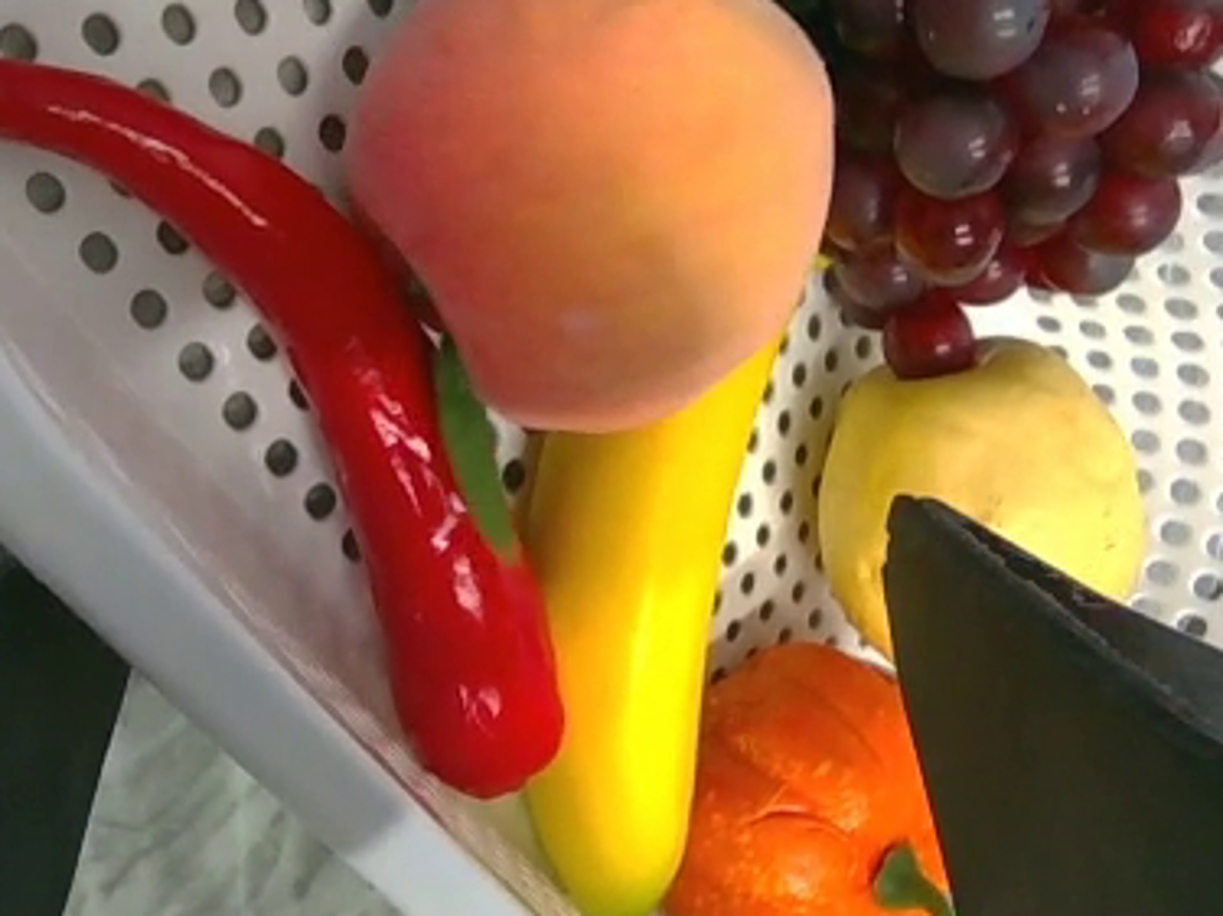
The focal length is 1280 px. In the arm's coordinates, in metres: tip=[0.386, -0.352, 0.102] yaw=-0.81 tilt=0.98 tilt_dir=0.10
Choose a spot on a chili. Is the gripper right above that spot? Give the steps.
Chili: pixel (340, 428)
Going straight down, the gripper lands at: (234, 423)
Offset right in the image ≈ 0.008 m
Offset up in the image ≈ 0.002 m
Image right, in the arm's axes = (cos(yaw), sin(yaw)) = (cos(-0.81), sin(-0.81)) = (0.689, -0.724)
Image up, in the arm's axes = (-sin(yaw), cos(yaw)) = (0.724, 0.689)
Move = offset right × image right + offset up × image up = 0.008 × (0.689, -0.724) + 0.002 × (0.724, 0.689) = (0.007, -0.004) m
Target = tip + move = (0.386, -0.352) + (0.007, -0.004) = (0.393, -0.356) m
Length of the move = √(0.007² + (-0.004)²) = 0.008 m
Lined up (within 0.02 m)? 0.008 < 0.02, so yes
